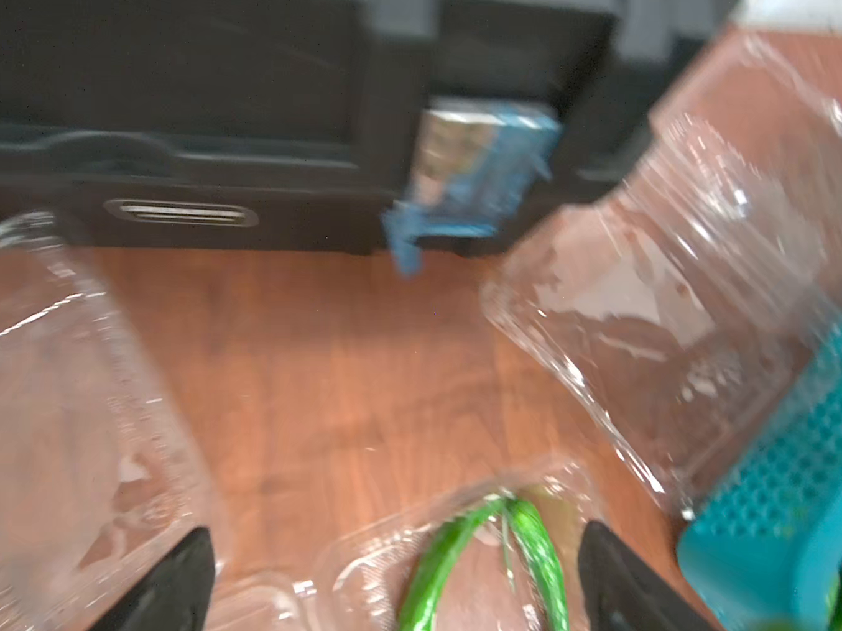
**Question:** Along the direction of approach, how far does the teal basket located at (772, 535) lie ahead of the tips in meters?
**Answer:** Roughly 0.057 meters.

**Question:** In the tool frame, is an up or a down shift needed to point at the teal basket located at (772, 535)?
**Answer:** Down.

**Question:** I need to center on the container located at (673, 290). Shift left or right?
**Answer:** Right.

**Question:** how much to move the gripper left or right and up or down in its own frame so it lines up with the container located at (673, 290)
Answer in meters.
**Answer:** 0.182 meters to the right / 0.037 meters down.

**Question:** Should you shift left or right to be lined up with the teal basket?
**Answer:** Right.

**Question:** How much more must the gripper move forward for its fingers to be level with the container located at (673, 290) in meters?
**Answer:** Roughly 0.191 meters.

